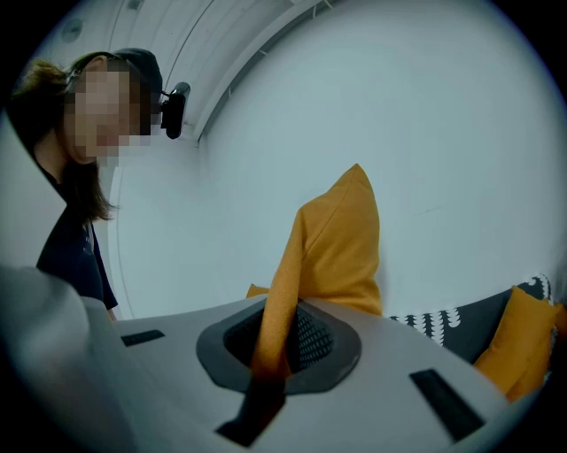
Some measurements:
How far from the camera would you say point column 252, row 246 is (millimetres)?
852 mm

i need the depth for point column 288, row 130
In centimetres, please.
64 cm

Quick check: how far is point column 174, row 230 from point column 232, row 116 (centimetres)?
119 cm

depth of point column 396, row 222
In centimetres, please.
38 cm

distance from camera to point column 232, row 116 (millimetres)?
996 mm

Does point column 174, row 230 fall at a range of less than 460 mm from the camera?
no

